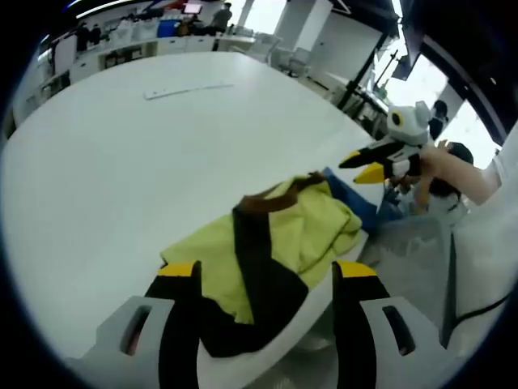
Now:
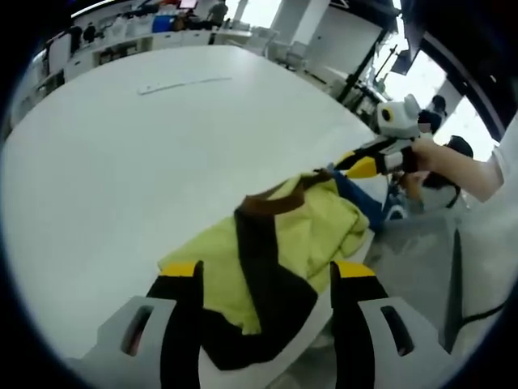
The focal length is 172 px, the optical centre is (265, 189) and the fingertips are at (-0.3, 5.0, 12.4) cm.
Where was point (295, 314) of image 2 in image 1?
[286, 307]
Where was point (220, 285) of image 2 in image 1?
[217, 276]
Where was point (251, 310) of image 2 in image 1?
[245, 300]
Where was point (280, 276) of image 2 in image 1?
[273, 271]
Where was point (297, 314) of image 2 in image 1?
[288, 306]
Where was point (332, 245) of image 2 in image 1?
[324, 243]
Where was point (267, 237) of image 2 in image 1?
[262, 233]
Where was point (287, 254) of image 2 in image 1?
[280, 249]
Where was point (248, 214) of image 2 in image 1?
[245, 212]
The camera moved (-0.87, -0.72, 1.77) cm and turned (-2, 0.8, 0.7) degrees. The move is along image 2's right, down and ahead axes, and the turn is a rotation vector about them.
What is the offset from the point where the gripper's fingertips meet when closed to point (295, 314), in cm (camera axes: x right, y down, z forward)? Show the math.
Same point in image 1: (286, 307)
Lens distortion: too large to triangulate
Depth ≈ 14.0 cm
Right of the camera ≈ 3.1 cm
Down from the camera ≈ 12.8 cm
From the fingertips = (right, down, depth) - fingertips = (3.1, 12.8, 14.0) - (-0.3, 5.0, 12.4) = (3.4, 7.8, 1.6) cm
Between the fingers? no
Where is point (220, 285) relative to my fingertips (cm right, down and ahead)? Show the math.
Same point in image 1: (217, 276)
Lens distortion: too large to triangulate
Depth ≈ 14.3 cm
Right of the camera ≈ -4.4 cm
Down from the camera ≈ 9.2 cm
From the fingertips = (right, down, depth) - fingertips = (-4.4, 9.2, 14.3) - (-0.3, 5.0, 12.4) = (-4.1, 4.2, 1.9) cm
Between the fingers? no
